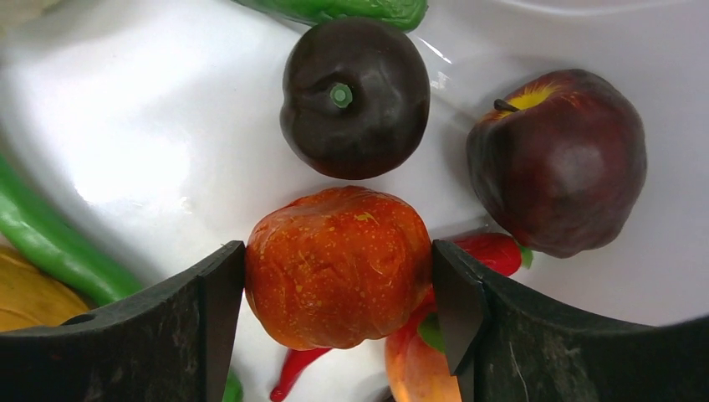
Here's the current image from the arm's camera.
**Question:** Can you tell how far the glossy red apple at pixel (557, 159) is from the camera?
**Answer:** 0.138 m.

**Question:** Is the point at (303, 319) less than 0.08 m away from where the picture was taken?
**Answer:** No.

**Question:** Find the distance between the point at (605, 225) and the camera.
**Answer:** 0.154 m.

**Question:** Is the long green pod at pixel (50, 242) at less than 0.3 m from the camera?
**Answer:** Yes.

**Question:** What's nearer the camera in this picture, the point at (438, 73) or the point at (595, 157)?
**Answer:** The point at (595, 157).

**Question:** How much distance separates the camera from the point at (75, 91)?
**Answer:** 0.156 m.

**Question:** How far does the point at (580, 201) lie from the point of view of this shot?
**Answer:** 0.144 m.

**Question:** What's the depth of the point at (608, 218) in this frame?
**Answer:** 0.151 m.

